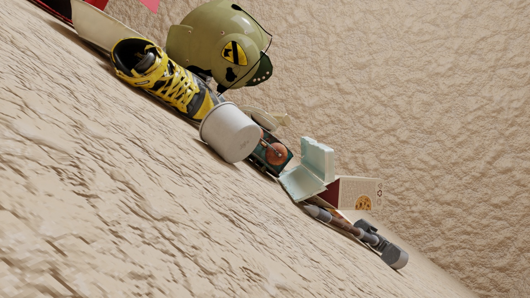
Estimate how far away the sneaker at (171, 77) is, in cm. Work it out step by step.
Opposite edges: (114, 45), (215, 105)
Real size parallel to the image plane ≈ 21.8 cm
Size in the image = √((215 − 114)² + (105 − 45)²) = 117 px
Focal length ≈ 380 px
Depth = focal length × real size ÷ size in the image = 380 × 21.8 ÷ 117 = 70.8 cm
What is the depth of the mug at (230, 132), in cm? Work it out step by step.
Opposite edges: (207, 112), (251, 152)
Real size parallel to the image plane ≈ 10.2 cm
Size in the image = √((251 − 207)² + (152 − 112)²) = 59 px
Depth = focal length × real size ÷ size in the image = 380 × 10.2 ÷ 59 = 65.7 cm
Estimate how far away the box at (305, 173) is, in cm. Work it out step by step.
Opposite edges: (326, 145), (294, 201)
Real size parallel to the image plane ≈ 13.6 cm
Size in the image = √((326 − 294)² + (201 − 145)²) = 64 px
Depth = focal length × real size ÷ size in the image = 380 × 13.6 ÷ 64 = 80.8 cm
